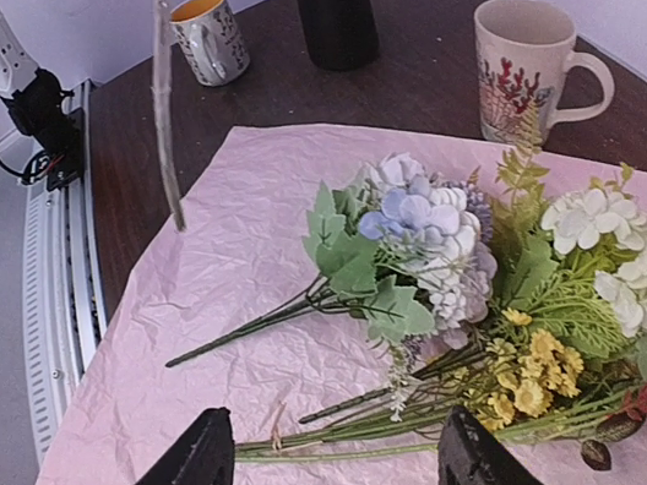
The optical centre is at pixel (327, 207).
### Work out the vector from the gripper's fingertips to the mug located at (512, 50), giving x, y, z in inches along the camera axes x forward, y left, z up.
(8.0, -5.8, 7.1)

